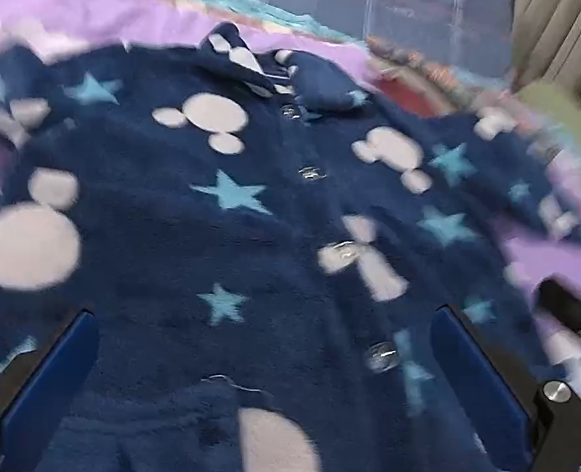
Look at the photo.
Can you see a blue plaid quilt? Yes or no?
No
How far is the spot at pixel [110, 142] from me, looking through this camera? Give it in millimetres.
Around 241mm
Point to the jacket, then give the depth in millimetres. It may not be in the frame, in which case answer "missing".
[247, 241], 235mm
